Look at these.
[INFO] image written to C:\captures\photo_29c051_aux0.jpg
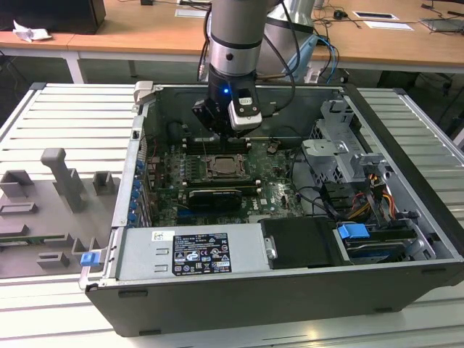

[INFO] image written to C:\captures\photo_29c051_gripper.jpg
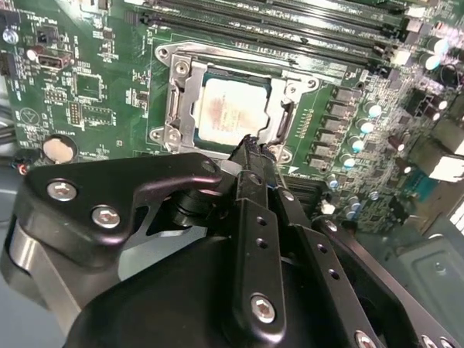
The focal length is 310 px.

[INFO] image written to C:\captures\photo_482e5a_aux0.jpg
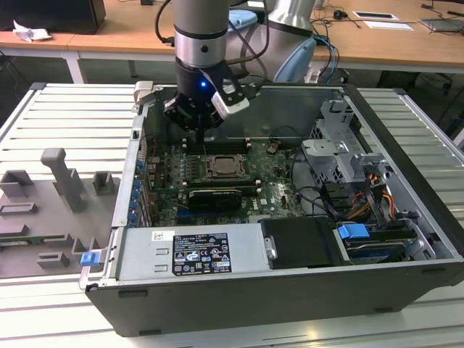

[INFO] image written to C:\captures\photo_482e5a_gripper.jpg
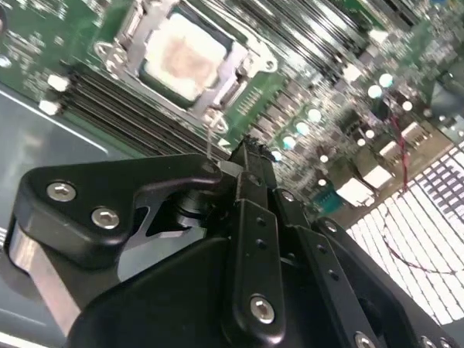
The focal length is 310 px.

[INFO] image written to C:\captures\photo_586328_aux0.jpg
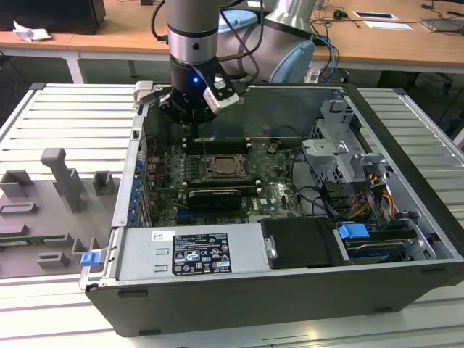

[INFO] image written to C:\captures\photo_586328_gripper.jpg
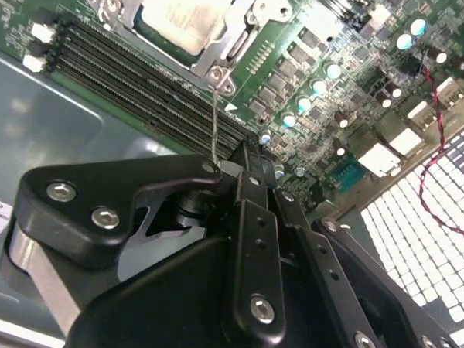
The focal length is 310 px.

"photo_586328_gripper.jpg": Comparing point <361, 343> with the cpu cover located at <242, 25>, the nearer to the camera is point <361, 343>.
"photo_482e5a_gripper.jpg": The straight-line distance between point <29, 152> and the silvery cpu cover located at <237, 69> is 16.7 cm.
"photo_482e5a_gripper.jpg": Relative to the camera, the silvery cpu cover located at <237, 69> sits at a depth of 19.6 cm.
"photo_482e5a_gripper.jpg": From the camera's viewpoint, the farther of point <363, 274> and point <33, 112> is point <33, 112>.
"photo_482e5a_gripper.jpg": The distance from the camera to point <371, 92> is 20.7 cm.
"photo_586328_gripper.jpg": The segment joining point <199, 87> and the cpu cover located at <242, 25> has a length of 4.7 cm.
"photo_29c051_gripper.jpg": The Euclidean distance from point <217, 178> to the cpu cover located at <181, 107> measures 10.2 cm.
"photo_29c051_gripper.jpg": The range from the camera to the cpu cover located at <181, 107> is 19.6 cm.
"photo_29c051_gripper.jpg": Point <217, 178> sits 10.9 cm from the camera.
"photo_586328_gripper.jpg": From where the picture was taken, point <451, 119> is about 18.2 cm away.
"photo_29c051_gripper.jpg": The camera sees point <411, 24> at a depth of 16.6 cm.
